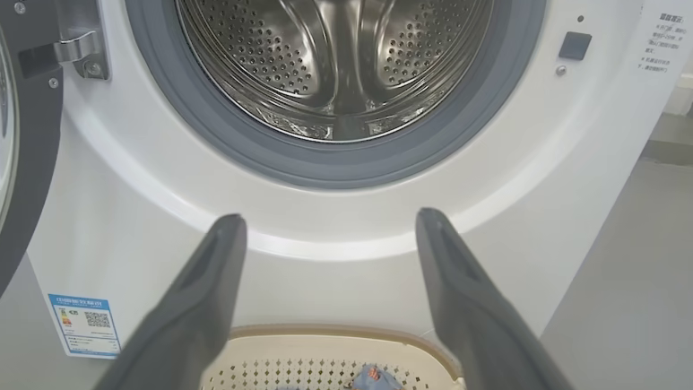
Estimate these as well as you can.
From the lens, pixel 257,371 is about 0.509 m away.
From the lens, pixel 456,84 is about 0.412 m away.
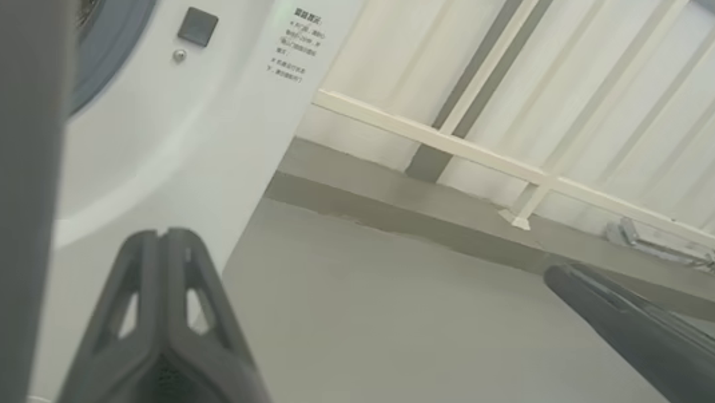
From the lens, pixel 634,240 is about 2.252 m away.
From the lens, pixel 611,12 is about 1.747 m away.
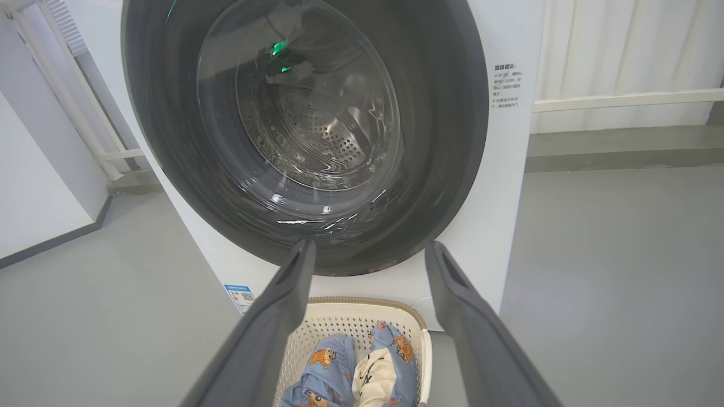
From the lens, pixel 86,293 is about 0.943 m away.
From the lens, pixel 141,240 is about 1.201 m away.
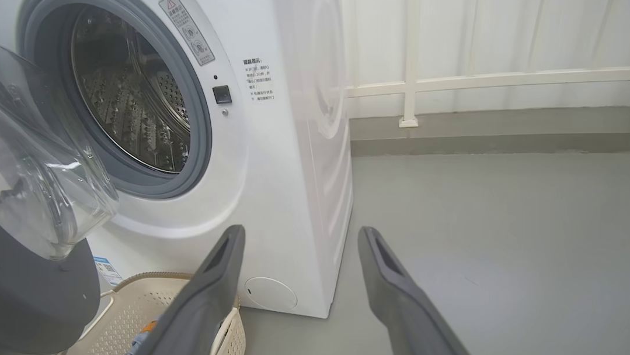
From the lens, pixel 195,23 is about 0.344 m away.
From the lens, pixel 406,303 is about 0.071 m away.
